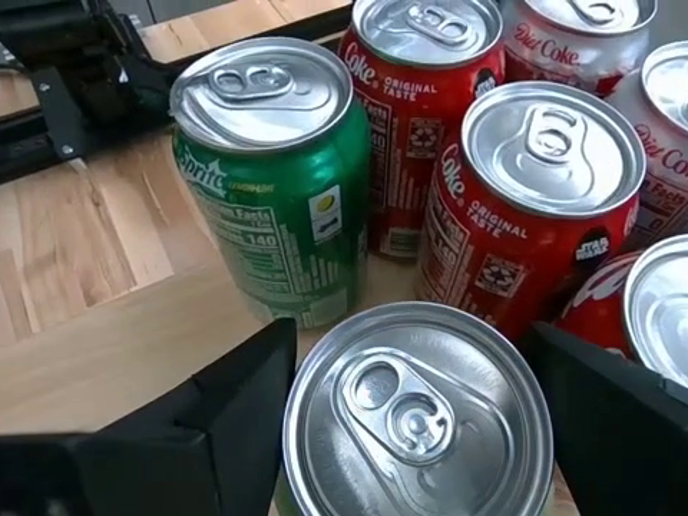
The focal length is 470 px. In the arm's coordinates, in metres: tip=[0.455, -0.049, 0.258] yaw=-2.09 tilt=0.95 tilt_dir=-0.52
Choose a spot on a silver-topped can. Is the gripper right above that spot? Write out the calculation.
Silver-topped can: pixel (413, 409)
Going straight down, the gripper lands at: (423, 336)
Offset right in the picture ≈ -0.004 m
Offset up in the picture ≈ -0.019 m
Picture right, in the arm's axes = (cos(yaw), sin(yaw)) = (cos(-2.09), sin(-2.09)) = (-0.496, -0.868)
Picture up, in the arm's axes = (-sin(yaw), cos(yaw)) = (0.868, -0.496)
Move = offset right × picture right + offset up × picture up = -0.004 × (-0.496, -0.868) + (-0.019) × (0.868, -0.496) = (-0.015, 0.013) m
Goal = tip + move = (0.455, -0.049) + (-0.015, 0.013) = (0.440, -0.036) m
Length of the move = √((-0.015)² + 0.013²) = 0.01985 m
Lined up (within 0.02 m)? 0.01985 < 0.02, so yes
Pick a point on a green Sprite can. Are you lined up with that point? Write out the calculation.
Green Sprite can: pixel (271, 188)
Going straight down, the gripper lands at: (423, 336)
Offset right in the picture ≈ -0.043 m
Offset up in the picture ≈ 0.049 m
Picture right, in the arm's axes = (cos(yaw), sin(yaw)) = (cos(-2.09), sin(-2.09)) = (-0.496, -0.868)
Picture up, in the arm's axes = (-sin(yaw), cos(yaw)) = (0.868, -0.496)
Move = offset right × picture right + offset up × picture up = -0.043 × (-0.496, -0.868) + 0.049 × (0.868, -0.496) = (0.064, 0.013) m
Goal = tip + move = (0.455, -0.049) + (0.064, 0.013) = (0.519, -0.036) m
Length of the move = √(0.064² + 0.013²) = 0.065 m
Lined up (within 0.02 m)? 0.065 ≥ 0.02, so no
